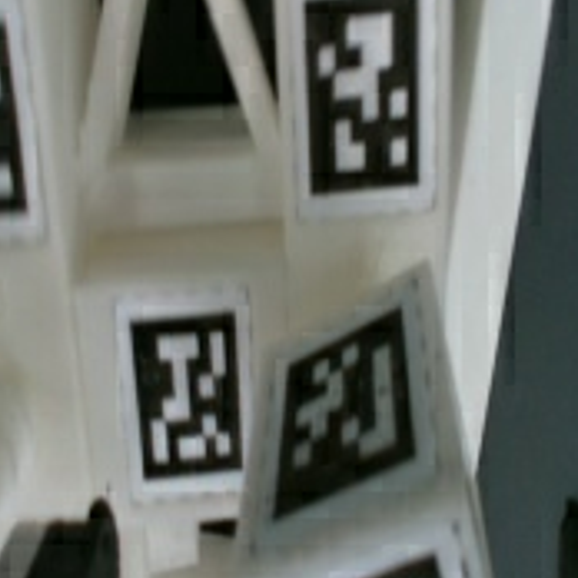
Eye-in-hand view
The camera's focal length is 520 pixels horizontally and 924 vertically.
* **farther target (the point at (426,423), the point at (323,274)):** point at (323,274)
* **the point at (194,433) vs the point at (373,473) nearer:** point at (373,473)
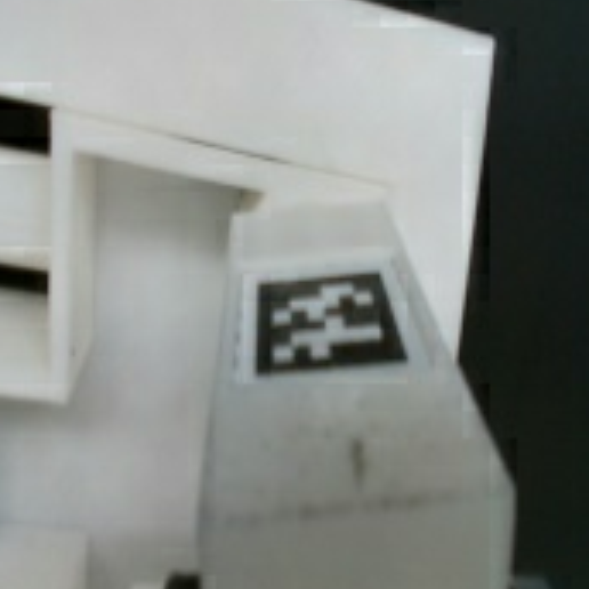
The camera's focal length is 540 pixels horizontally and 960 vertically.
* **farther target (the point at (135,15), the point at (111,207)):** point at (111,207)
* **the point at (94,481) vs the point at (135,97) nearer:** point at (135,97)
